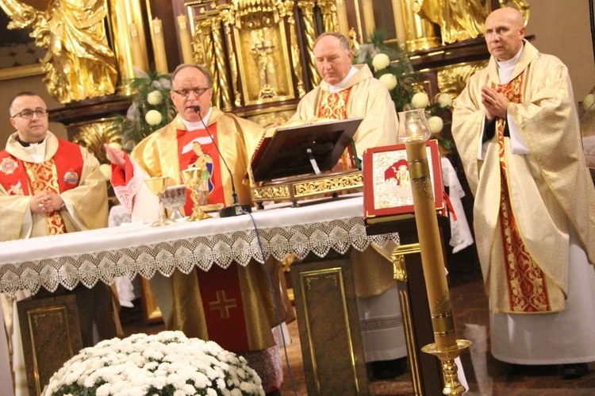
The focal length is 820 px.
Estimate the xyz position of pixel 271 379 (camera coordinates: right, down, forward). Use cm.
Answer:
(-13, 94, 427)

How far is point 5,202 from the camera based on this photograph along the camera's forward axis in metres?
4.51

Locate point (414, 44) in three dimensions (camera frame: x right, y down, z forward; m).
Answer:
(0.96, -1.26, 6.77)

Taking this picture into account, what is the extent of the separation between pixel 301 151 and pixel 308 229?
1.42 ft

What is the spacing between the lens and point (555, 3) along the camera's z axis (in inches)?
301

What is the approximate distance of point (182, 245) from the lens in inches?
135

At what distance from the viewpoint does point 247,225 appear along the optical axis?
135 inches

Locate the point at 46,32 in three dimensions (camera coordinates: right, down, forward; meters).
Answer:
(-2.09, -1.38, 6.88)

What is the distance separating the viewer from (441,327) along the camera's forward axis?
196 centimetres

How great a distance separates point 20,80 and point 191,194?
6023mm

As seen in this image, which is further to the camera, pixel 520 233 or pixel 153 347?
pixel 520 233

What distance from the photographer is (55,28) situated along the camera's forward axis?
22.4 feet

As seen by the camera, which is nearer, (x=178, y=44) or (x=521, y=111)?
(x=521, y=111)

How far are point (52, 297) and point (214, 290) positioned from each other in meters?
0.80

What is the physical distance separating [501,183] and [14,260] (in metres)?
2.43

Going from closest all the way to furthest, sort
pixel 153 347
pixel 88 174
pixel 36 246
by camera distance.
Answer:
1. pixel 153 347
2. pixel 36 246
3. pixel 88 174

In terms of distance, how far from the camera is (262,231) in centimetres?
344

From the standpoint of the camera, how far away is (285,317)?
4336 mm

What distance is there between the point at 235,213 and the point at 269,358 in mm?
1021

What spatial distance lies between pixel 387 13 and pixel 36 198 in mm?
3763

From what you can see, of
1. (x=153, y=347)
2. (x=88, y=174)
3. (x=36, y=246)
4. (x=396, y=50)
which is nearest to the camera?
(x=153, y=347)

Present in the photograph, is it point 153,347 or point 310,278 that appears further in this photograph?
point 310,278

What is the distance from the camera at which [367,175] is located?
3.03 metres
